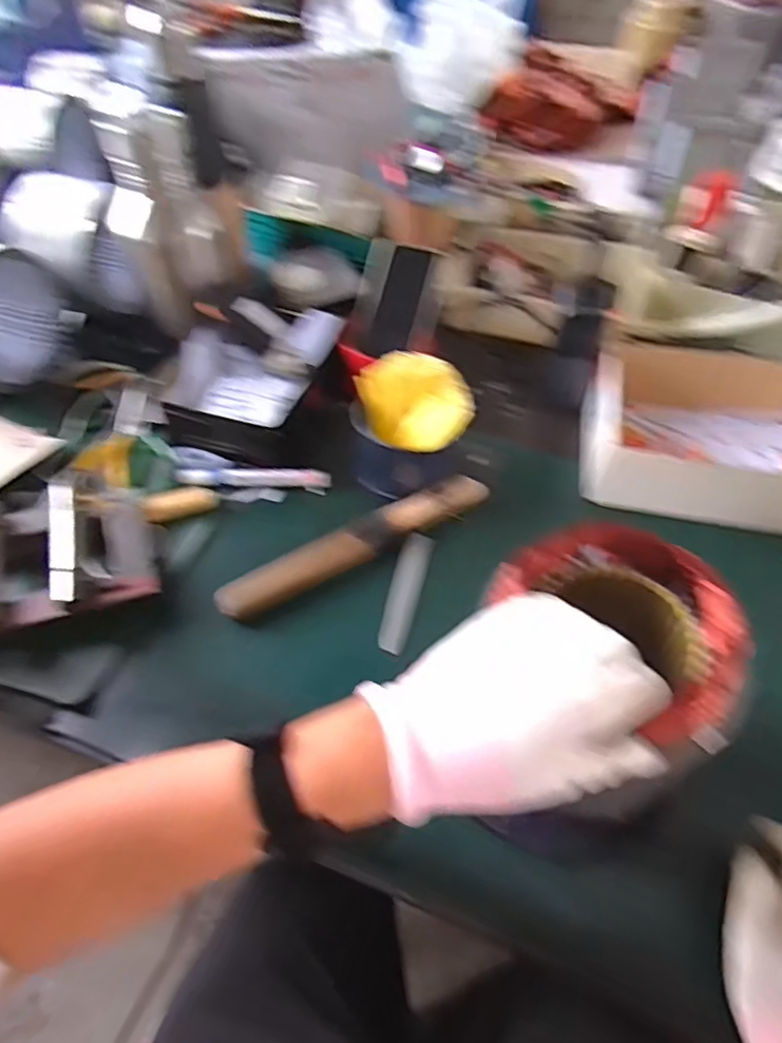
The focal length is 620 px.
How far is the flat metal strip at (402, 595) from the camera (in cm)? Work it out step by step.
Endpoints: (421, 534), (386, 654)
Physical size ≈ 11.5 cm
Size in pixels = √((421 − 386)² + (654 − 534)²) = 125 px
Depth = focal length × physical size ÷ size in pixels = 620 × 11.5 ÷ 125 = 57.0 cm
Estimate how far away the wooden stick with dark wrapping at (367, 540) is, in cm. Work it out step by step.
Endpoints: (219, 613), (478, 481)
Physical size ≈ 27.5 cm
Size in pixels = √((478 − 219)² + (613 − 481)²) = 291 px
Depth = focal length × physical size ÷ size in pixels = 620 × 27.5 ÷ 291 = 58.6 cm
